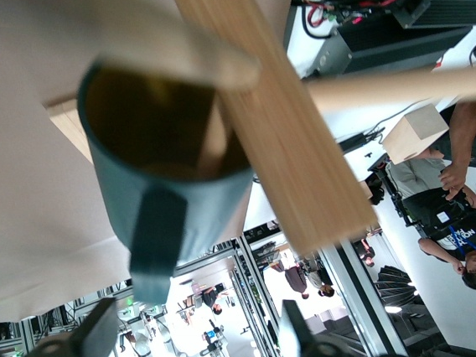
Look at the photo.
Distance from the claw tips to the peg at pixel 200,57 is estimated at 12.5 cm.
